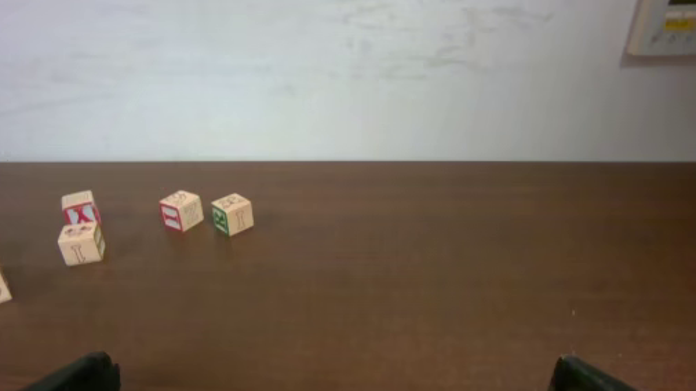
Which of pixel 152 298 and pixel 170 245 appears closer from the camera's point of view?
pixel 152 298

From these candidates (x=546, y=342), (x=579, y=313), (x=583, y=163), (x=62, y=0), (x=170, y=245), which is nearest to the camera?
(x=546, y=342)

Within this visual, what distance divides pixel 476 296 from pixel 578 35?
38.2 cm

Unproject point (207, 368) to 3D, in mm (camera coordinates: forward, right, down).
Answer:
(303, -98, 121)

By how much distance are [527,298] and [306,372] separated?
19.6cm

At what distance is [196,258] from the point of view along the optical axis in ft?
1.388

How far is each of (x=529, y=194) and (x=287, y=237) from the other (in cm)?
29.9

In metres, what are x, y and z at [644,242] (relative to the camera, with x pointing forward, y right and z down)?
(0.454, 0.296, 0.048)

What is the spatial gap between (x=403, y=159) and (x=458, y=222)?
0.590 ft

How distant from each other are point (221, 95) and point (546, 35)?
1.381ft

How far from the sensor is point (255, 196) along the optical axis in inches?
21.30

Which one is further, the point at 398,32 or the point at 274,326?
the point at 398,32

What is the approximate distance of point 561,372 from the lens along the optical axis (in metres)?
0.091

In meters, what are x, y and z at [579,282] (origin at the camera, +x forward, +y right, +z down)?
(0.393, 0.202, 0.077)

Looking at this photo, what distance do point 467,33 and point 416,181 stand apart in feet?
0.629

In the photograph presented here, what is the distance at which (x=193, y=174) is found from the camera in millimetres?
599

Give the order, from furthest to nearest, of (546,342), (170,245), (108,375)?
(170,245) > (546,342) > (108,375)

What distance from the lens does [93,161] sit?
2.112ft

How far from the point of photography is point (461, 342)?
33.0 cm

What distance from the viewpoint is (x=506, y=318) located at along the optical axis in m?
0.352

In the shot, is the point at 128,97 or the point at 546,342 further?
the point at 128,97

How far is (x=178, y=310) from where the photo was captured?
356 mm

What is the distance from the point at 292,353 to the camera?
31.8 cm
